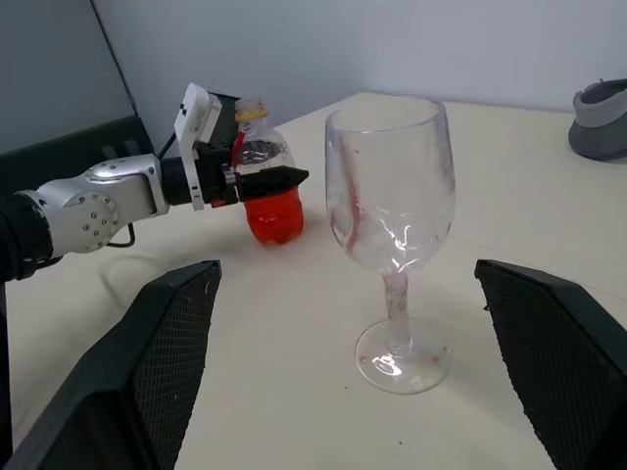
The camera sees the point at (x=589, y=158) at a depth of 465 mm.
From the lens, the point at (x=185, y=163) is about 366 mm away.
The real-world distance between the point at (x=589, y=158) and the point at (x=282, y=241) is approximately 385 mm.
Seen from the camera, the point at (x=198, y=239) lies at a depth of 467 mm.
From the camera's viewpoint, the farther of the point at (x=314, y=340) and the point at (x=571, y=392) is the point at (x=314, y=340).
